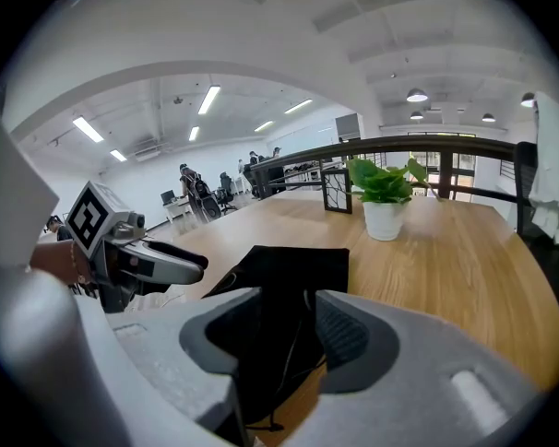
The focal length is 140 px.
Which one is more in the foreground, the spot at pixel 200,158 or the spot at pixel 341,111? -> The spot at pixel 341,111
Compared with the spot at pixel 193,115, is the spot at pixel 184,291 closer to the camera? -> Yes
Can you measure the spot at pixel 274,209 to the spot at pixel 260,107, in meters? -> About 5.08 m
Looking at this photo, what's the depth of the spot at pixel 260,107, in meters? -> About 3.91 m
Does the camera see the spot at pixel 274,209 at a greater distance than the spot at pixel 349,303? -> Yes
